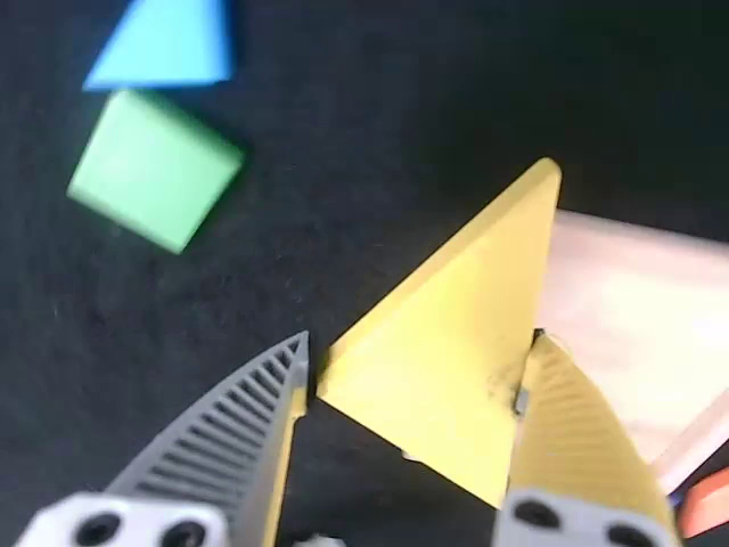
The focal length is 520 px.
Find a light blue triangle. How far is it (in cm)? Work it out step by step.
Pixel: (165, 46)
Edges: (104, 45), (231, 41)
Apparent size = √((231 - 104)² + (45 - 41)²) = 127 px
Physical size ≈ 3.1 cm
Depth = focal length × physical size / apparent size = 520 × 3.1 / 127 = 12.7 cm
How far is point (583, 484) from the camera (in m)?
0.083
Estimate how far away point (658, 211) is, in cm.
14.6
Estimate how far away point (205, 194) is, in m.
0.141
